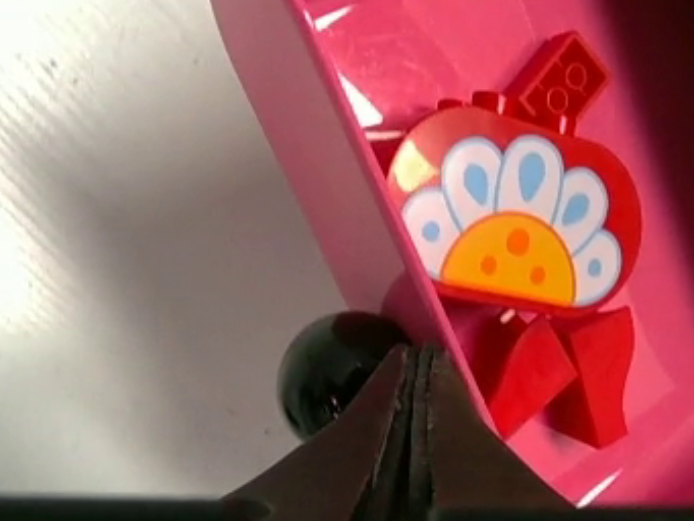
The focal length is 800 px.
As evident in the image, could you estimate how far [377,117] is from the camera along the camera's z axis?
6.86 inches

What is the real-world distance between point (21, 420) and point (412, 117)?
162 mm

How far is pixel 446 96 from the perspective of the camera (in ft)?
0.59

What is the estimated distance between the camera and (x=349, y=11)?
0.561ft

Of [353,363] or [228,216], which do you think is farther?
[228,216]

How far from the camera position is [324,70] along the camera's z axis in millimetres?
139

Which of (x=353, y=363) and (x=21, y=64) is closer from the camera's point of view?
(x=353, y=363)

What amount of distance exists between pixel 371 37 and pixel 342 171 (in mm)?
37

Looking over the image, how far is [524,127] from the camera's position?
0.16 meters

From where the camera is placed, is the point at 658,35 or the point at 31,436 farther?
the point at 31,436

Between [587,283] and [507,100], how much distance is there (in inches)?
1.80

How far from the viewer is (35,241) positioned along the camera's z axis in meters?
0.26

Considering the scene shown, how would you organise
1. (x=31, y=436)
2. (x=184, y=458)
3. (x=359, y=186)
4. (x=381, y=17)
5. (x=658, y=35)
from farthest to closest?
(x=184, y=458), (x=31, y=436), (x=658, y=35), (x=381, y=17), (x=359, y=186)

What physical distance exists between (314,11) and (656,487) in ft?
0.49

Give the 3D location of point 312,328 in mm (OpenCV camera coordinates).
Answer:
(-7, 14, 165)

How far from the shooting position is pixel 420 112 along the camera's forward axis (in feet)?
0.58

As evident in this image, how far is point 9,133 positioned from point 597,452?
0.650 ft

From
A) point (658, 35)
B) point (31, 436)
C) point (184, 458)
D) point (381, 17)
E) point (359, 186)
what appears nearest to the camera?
point (359, 186)

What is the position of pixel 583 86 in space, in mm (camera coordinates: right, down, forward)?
(56, -42, 185)

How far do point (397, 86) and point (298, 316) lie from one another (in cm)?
14.4

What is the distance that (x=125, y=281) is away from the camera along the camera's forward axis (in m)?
0.27

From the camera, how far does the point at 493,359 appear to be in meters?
0.17

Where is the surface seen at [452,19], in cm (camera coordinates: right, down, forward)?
(2.4, -5.4, 17.9)
